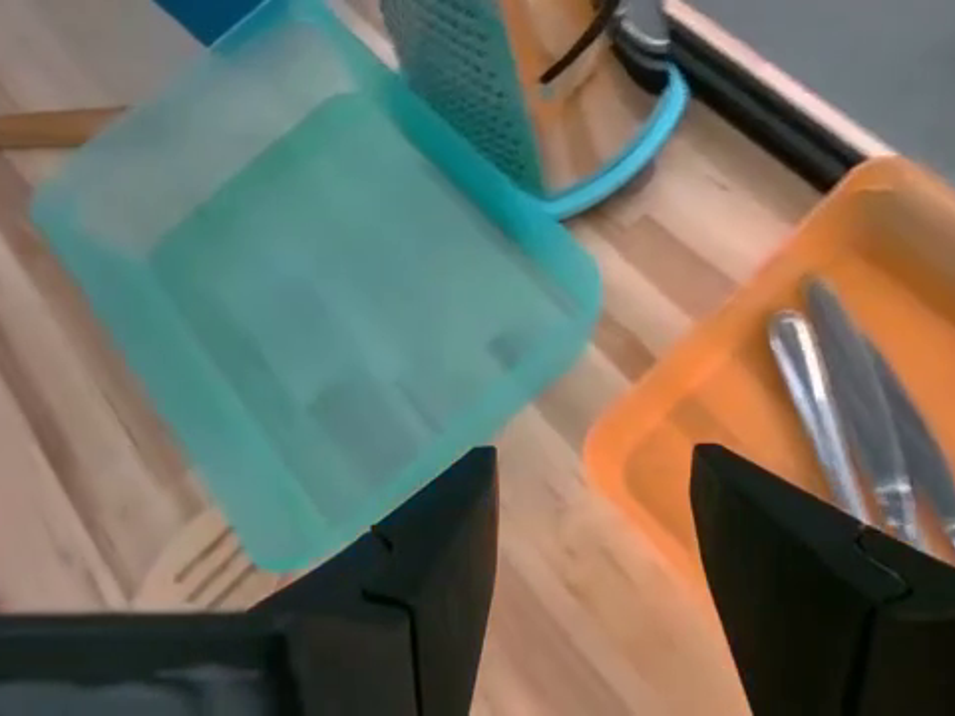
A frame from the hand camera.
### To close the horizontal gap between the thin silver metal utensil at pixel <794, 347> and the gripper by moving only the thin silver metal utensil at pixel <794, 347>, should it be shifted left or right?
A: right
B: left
B

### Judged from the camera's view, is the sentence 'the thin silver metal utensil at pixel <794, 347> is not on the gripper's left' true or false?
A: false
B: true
B

